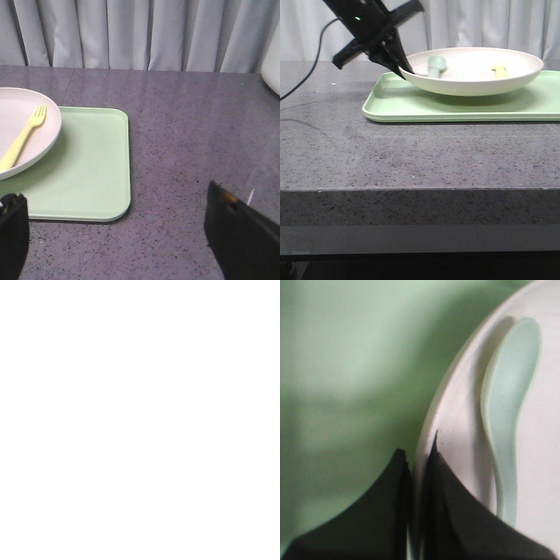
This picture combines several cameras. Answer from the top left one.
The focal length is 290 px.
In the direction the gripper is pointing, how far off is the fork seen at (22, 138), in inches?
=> Approximately 13.8 in
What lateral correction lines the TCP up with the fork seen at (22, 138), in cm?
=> Left: 15.1 cm
